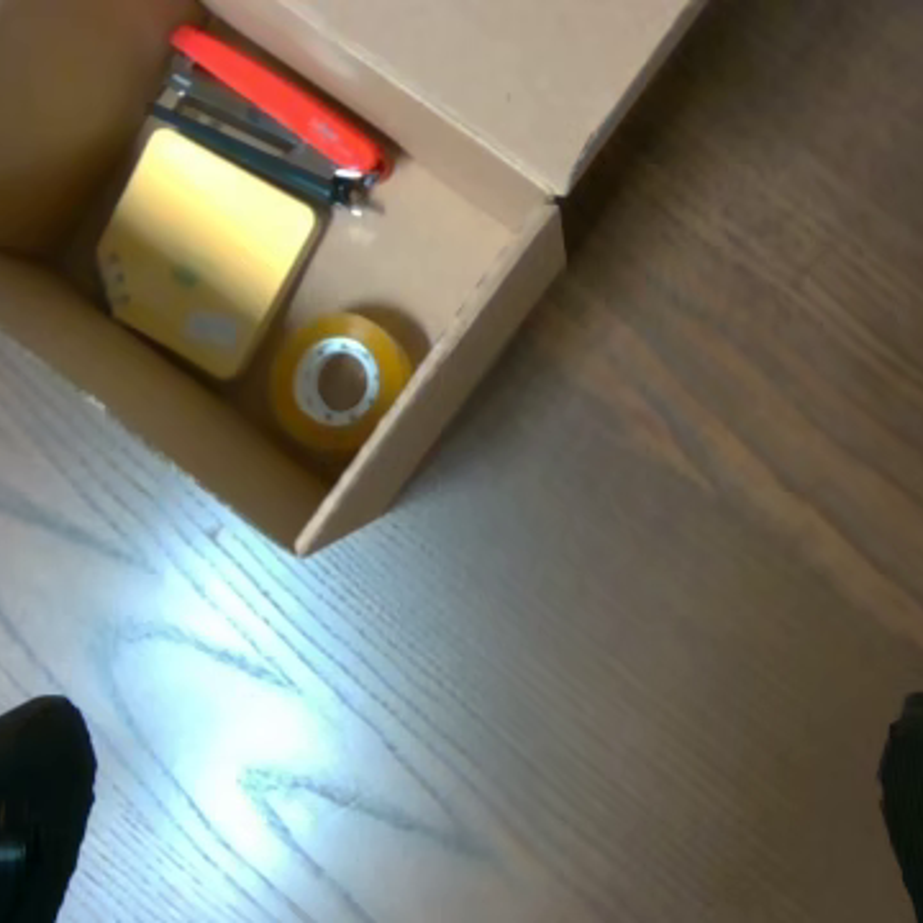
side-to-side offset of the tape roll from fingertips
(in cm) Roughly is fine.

left: 5 cm

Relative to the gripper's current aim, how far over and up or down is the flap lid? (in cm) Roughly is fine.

right: 1 cm, up: 7 cm

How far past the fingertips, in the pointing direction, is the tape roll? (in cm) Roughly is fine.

25 cm

